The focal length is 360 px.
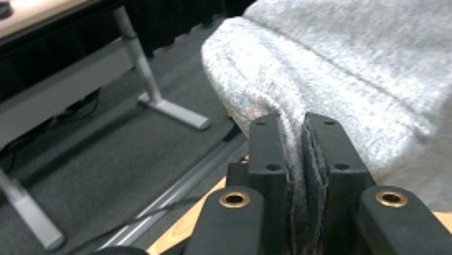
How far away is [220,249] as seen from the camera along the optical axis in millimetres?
61

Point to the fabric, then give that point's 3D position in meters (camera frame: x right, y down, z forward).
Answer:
(398,59), at (0.081, -0.032, 0.163)

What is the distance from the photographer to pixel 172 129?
1.77m

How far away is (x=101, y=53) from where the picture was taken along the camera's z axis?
167.3 centimetres

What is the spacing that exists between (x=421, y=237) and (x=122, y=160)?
1688 millimetres

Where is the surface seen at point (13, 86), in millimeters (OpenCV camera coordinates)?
(-978, -188, 1798)

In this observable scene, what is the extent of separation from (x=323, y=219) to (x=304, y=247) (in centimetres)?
1.7

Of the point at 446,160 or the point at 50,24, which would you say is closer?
the point at 446,160

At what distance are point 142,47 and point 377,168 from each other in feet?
7.55

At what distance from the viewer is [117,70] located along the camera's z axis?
1744 mm

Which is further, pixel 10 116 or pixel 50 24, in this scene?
pixel 10 116

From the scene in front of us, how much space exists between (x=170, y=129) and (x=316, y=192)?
1.71m

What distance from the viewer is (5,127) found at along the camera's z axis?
4.824ft

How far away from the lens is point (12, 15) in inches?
40.49

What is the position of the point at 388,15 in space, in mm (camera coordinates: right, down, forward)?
(77, -53, 165)

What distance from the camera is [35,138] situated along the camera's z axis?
6.407 ft

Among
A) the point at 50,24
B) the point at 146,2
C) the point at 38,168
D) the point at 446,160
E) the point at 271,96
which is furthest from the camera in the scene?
the point at 146,2

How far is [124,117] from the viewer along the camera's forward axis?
6.385ft
